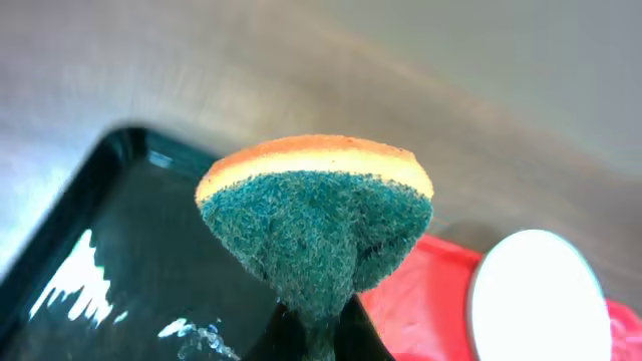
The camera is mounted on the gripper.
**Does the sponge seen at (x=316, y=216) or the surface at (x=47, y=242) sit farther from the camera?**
surface at (x=47, y=242)

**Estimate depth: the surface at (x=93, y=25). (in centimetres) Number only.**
29.4

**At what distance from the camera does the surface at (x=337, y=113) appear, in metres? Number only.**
0.360

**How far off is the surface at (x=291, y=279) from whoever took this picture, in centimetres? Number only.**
7.5

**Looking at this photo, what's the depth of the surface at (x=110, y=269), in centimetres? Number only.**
23.4

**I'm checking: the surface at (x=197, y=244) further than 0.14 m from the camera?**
yes

